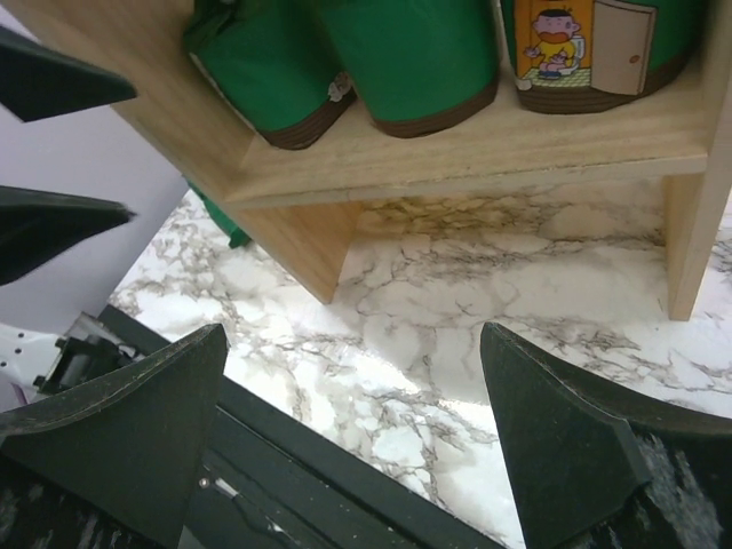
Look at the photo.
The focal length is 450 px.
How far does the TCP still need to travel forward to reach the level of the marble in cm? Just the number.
16.8
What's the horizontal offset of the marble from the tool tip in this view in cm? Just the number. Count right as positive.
1.4
